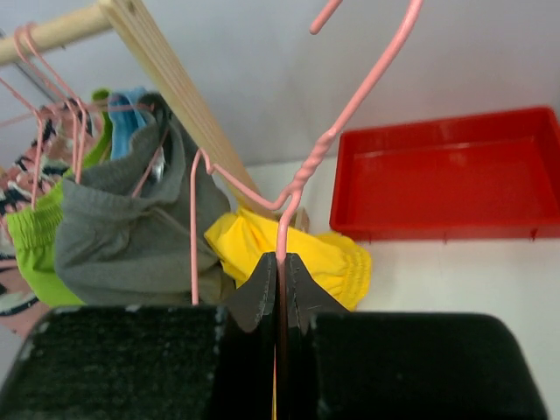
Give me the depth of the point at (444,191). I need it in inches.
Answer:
Estimated at 28 in.
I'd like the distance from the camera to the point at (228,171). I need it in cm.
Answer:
About 51 cm from the camera.
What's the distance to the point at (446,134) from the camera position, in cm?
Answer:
About 74 cm from the camera.
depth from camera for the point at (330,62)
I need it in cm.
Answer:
Maybe 73 cm.
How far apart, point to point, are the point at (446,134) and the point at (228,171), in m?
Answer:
I'd say 0.51 m.
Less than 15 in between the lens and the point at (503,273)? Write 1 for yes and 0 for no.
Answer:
0
